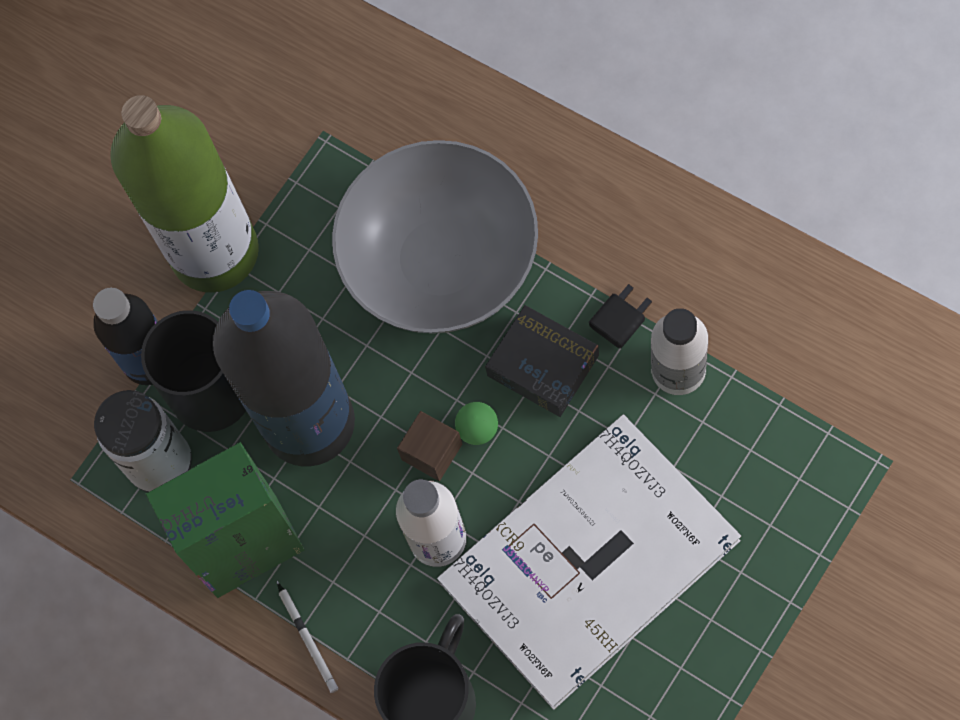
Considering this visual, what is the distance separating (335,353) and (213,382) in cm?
15.9

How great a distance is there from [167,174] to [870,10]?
1378 mm

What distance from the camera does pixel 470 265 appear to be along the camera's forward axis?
200.1 centimetres

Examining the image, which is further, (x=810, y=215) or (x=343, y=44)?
(x=810, y=215)

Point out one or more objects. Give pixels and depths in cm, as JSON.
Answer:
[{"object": "ball", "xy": [476, 423], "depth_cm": 191.3}, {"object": "mug", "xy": [190, 368], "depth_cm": 199.0}]

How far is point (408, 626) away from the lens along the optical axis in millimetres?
1897

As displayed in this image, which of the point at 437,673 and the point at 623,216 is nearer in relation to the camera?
the point at 437,673

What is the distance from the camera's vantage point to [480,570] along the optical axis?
1.89 meters

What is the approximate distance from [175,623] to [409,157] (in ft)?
2.97

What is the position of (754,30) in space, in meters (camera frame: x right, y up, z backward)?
(0.376, 0.451, -2.862)

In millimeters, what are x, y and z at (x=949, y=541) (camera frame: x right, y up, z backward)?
(423, -164, -1884)

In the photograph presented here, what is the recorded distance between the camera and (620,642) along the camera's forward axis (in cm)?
185.7

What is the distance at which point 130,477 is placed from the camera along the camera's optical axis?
6.266 ft

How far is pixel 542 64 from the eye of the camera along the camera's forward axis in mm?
2871

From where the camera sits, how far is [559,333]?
1943mm

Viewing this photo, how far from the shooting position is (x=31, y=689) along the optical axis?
2.65 m

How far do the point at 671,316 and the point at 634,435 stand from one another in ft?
0.44
